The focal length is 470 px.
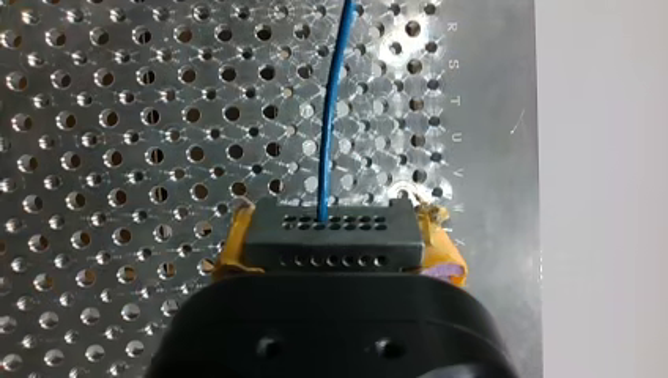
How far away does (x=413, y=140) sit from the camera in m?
0.28

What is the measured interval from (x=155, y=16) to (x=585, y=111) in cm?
26.2

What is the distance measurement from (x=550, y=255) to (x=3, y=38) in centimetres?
33.8

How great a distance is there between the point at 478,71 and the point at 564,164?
8.4 cm

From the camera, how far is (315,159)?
0.27 meters

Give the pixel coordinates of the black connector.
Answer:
[331,237]

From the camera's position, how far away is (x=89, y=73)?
0.25 metres

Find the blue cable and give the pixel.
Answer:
(328, 125)

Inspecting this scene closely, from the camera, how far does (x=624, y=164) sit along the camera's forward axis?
0.32 m

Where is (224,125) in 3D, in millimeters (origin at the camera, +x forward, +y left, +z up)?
(261, 61, 42)

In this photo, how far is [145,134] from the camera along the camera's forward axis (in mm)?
256

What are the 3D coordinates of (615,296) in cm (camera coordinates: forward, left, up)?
(32.6, -19.1, -6.5)

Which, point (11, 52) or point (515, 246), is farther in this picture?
point (515, 246)

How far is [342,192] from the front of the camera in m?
0.28

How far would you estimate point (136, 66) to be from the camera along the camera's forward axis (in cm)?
25.1

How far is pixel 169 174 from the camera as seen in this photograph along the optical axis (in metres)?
0.26

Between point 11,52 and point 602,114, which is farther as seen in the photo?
point 602,114

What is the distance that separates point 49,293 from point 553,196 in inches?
11.91
